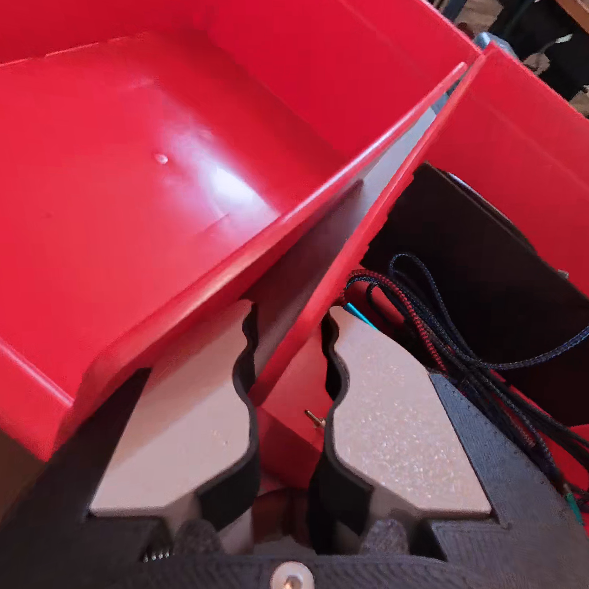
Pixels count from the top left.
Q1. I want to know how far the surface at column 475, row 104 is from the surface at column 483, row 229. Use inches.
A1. About 5.0 inches apart.

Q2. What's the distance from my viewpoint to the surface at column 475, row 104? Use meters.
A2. Roughly 0.283 meters from the viewpoint.

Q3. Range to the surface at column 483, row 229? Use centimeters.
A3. The surface at column 483, row 229 sits about 20.8 centimeters away.

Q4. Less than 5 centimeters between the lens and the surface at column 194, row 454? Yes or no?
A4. No

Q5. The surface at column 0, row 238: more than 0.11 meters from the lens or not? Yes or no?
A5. Yes

